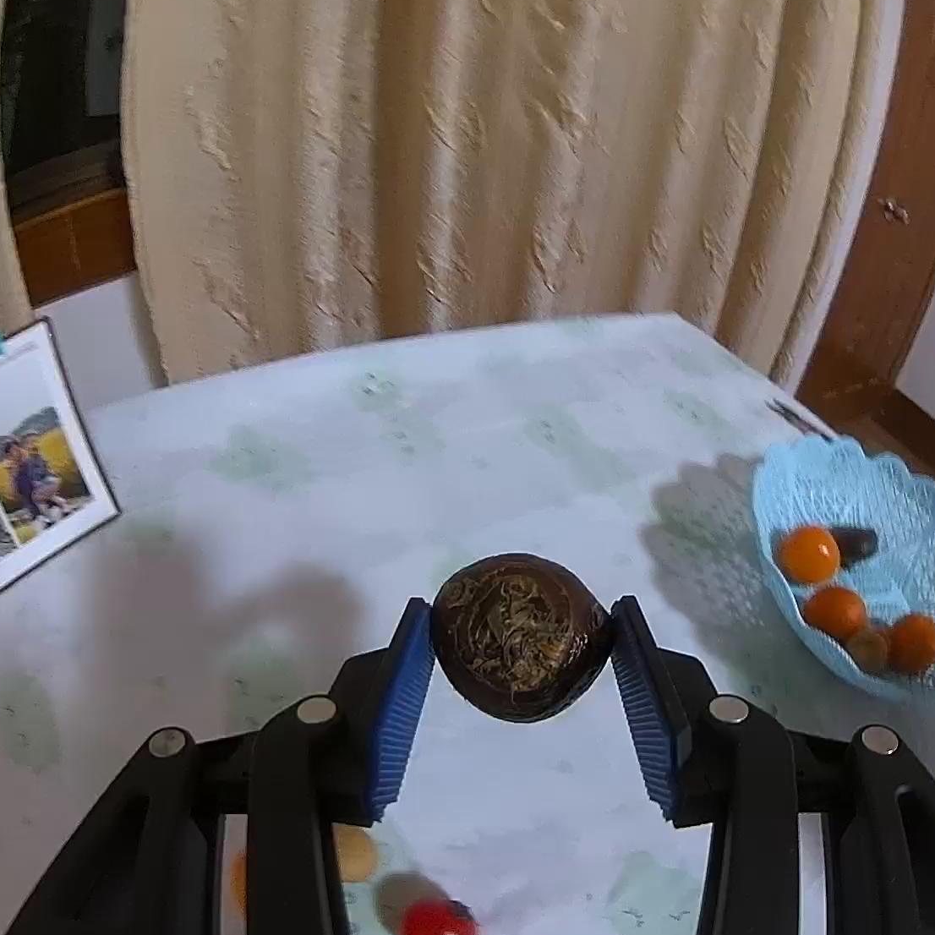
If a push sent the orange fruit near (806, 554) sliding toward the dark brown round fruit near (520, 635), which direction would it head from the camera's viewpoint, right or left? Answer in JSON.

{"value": "left"}

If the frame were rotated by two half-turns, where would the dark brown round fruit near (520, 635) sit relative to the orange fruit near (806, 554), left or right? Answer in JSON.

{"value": "left"}

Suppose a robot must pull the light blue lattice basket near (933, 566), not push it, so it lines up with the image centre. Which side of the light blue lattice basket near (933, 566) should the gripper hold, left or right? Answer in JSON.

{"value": "left"}

